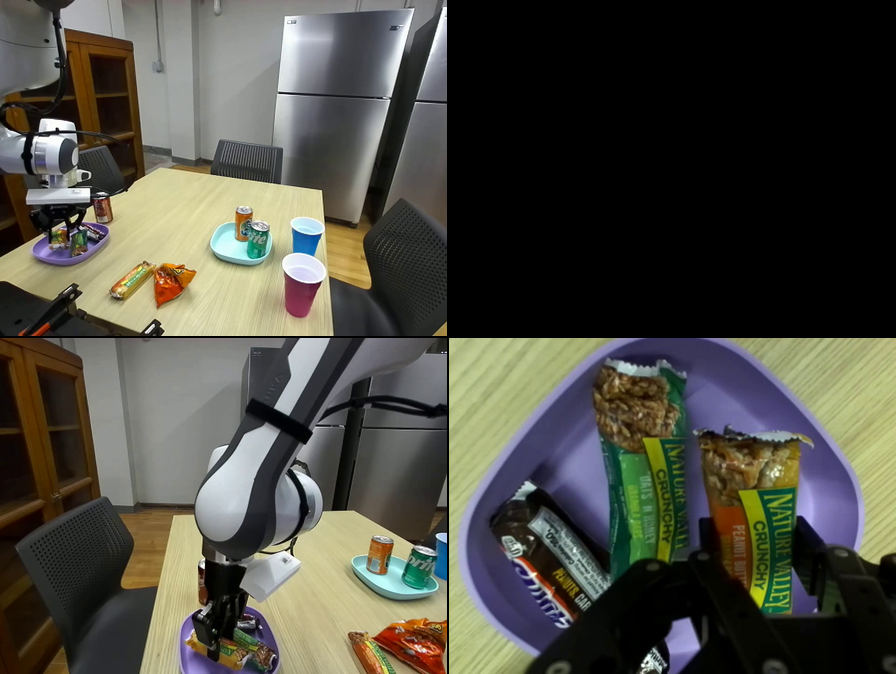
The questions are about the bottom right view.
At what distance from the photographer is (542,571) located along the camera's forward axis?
16.5cm

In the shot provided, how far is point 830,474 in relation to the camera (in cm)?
19.3

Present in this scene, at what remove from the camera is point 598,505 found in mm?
190

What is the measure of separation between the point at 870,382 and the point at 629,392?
0.142 m

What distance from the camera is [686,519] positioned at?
0.563ft

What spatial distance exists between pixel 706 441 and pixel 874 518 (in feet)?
0.478

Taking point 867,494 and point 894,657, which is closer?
point 894,657

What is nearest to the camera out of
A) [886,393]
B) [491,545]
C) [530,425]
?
[530,425]

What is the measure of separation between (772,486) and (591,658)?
94 millimetres

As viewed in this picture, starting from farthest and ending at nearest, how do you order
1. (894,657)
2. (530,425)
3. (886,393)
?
(886,393), (530,425), (894,657)

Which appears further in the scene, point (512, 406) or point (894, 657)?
point (512, 406)

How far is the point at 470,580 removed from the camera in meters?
0.162

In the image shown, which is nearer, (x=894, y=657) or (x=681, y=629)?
(x=894, y=657)

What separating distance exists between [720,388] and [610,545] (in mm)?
100

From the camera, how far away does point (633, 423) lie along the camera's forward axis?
0.149 m

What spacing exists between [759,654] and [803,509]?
0.497ft

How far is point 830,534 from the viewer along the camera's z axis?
202 mm

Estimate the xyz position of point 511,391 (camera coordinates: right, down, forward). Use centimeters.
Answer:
(-7.8, -5.5, 17.1)

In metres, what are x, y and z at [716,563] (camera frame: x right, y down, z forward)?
(0.016, 0.021, 0.123)

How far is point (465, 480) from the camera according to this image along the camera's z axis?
18.0 centimetres

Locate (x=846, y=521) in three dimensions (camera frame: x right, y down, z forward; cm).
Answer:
(10.1, 0.9, 19.3)

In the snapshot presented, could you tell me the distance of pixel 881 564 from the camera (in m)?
0.118

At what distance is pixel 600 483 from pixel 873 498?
170 mm
